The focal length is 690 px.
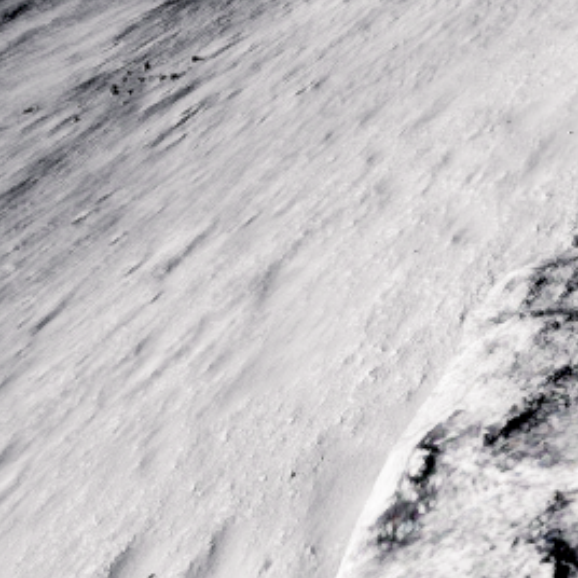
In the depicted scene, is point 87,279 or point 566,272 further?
point 87,279

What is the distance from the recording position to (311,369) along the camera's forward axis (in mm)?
7750

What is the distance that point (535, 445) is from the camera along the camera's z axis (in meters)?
3.45

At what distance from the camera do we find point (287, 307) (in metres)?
9.15

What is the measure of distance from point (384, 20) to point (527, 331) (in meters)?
18.3

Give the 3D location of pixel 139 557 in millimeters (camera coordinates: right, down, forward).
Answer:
(-1253, 2310, 7201)

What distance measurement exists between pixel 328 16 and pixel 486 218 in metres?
20.7

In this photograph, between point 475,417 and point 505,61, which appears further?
point 505,61

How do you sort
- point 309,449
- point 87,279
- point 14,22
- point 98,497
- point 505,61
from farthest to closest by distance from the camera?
point 14,22 > point 87,279 > point 505,61 > point 98,497 > point 309,449

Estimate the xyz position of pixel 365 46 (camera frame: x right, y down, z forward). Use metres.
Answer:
(2.17, -6.95, 18.81)

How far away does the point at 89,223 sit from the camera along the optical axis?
58.6 feet

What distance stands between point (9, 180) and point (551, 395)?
24.7m

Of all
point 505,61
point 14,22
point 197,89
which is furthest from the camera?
point 14,22

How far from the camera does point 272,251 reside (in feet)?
35.8

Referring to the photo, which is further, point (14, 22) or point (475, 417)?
point (14, 22)

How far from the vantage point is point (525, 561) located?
279cm

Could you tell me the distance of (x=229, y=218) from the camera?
13.2 metres

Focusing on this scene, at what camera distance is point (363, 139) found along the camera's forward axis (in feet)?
41.3

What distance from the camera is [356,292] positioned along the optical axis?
8.40 metres

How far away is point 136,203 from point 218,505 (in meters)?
11.4

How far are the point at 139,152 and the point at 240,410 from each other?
14912 millimetres

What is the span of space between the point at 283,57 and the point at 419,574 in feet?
72.5

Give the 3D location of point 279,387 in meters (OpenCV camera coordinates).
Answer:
(-0.04, 0.98, 7.89)
